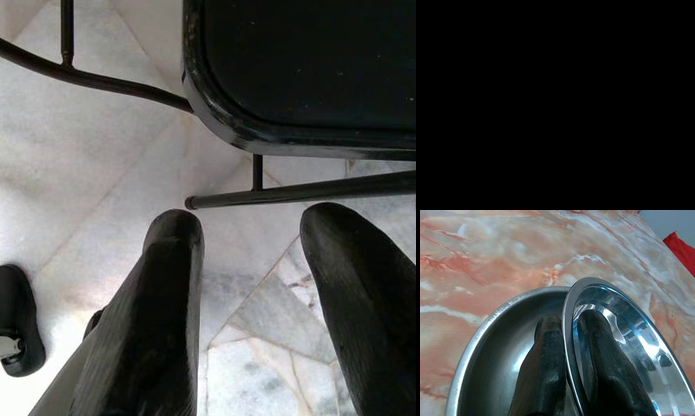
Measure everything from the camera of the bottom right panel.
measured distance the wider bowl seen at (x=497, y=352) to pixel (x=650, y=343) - 15.3 cm
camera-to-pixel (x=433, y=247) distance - 18.8 cm
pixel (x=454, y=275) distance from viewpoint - 17.6 cm
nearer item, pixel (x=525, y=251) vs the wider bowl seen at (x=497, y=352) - the wider bowl seen at (x=497, y=352)
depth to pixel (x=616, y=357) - 6.2 cm
